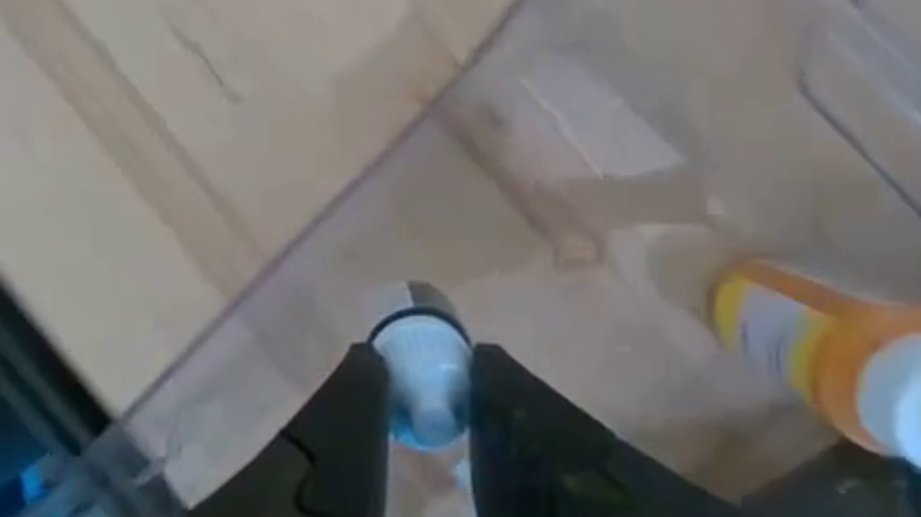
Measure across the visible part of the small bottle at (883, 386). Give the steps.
True size ≈ 3.4 cm
Opposite edges: (859, 445), (915, 308)
Size in the image = √((915 - 859)² + (445 - 308)²) = 148 px
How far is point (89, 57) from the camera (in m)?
0.26
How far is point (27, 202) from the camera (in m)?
0.27
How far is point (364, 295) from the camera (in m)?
0.26
